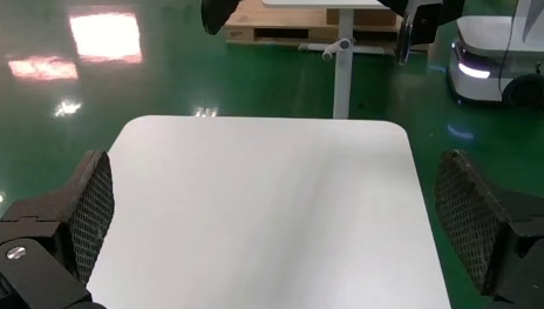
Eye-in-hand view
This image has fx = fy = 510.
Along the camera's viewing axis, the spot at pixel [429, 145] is one hundred eighty-five centimetres out.
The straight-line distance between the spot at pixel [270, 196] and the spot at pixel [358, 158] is eighteen centimetres.
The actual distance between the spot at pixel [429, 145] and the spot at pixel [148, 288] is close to one hundred thirty-nine centimetres.
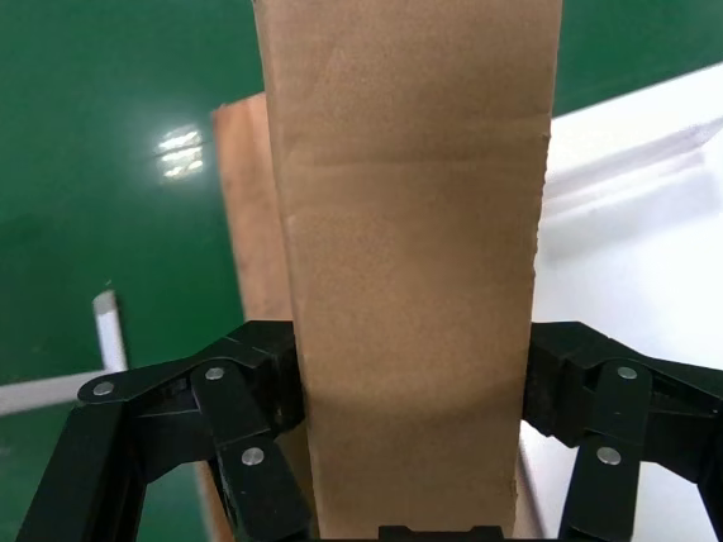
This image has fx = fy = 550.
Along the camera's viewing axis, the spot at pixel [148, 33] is seventy-five centimetres out.
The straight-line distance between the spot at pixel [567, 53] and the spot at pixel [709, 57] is fourteen centimetres.
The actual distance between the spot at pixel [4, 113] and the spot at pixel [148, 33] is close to twenty-seven centimetres.
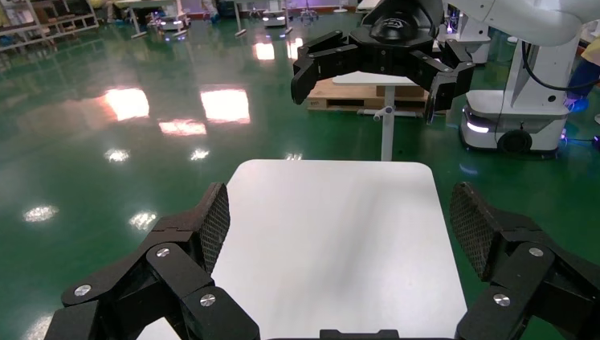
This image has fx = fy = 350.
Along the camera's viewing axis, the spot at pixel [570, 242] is one hundred thirty-six centimetres out.
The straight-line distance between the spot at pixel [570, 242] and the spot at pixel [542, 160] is sixty-six centimetres.
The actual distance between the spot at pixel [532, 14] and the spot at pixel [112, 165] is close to two hundred thirty-three centimetres.
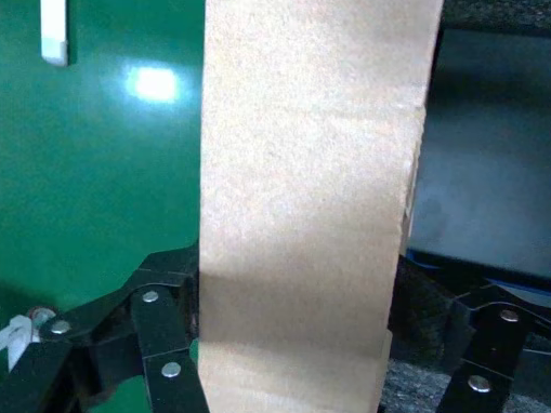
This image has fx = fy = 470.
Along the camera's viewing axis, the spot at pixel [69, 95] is one hundred four centimetres out.
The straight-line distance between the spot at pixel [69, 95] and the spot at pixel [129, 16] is twenty-three centimetres.
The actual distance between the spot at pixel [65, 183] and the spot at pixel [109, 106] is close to twenty-five centimetres.
